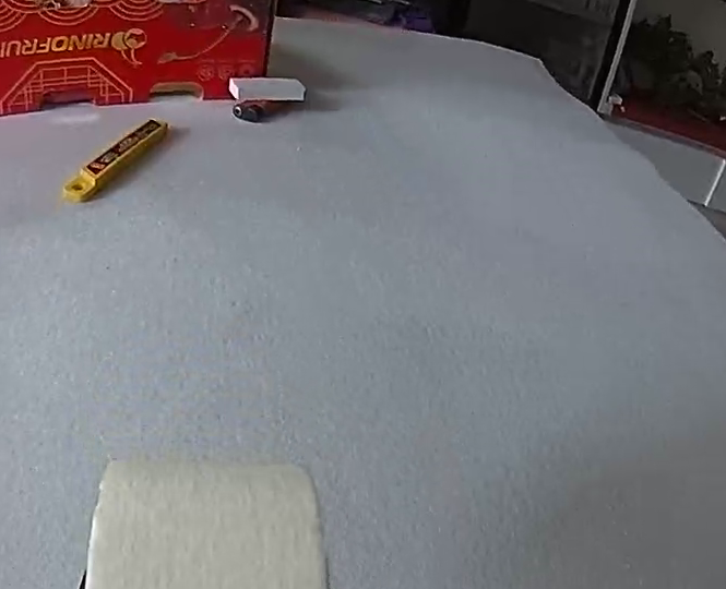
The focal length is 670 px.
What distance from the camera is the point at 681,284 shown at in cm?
41.5

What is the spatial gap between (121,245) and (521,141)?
1.162 feet

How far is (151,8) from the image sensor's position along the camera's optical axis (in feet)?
1.340

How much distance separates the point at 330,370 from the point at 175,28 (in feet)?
0.948

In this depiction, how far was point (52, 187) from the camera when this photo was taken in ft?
1.114

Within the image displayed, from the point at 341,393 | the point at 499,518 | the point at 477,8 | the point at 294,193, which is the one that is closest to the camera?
the point at 499,518

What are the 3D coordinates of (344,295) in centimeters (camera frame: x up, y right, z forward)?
(0.0, -0.8, 31.0)

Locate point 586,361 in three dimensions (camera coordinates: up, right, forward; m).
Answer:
(-0.029, 0.111, 0.317)

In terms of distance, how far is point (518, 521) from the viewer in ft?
0.751

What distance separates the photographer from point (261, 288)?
0.300 meters

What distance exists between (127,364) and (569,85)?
172.6 cm

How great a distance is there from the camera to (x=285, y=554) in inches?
3.05

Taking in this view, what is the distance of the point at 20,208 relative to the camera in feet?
1.039

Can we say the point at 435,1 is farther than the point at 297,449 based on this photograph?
Yes

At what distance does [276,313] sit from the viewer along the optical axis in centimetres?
28.9

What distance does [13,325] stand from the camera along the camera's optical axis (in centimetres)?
24.7

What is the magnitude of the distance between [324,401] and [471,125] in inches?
13.64

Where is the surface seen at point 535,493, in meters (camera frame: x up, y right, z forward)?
(-0.072, 0.068, 0.242)

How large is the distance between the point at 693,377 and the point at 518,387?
0.404 ft

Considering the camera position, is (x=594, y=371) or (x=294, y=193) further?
(x=294, y=193)

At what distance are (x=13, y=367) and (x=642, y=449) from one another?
10.52 inches

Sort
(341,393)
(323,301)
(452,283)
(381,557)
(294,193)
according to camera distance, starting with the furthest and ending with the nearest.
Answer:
(294,193), (452,283), (323,301), (341,393), (381,557)

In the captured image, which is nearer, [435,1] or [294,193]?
[294,193]
